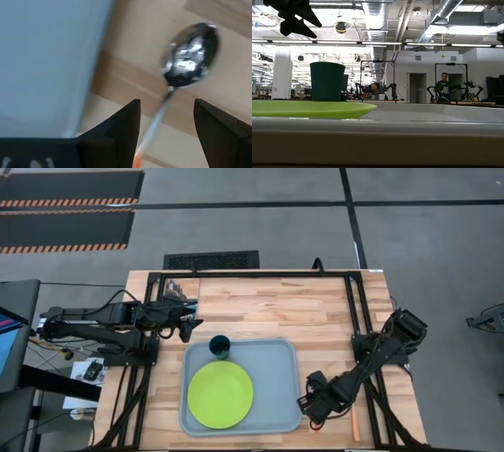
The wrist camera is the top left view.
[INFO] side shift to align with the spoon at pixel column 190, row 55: Right by 2.0 centimetres
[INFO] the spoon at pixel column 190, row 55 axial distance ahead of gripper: 2.6 centimetres
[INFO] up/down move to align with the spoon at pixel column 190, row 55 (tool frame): Up by 2.9 centimetres
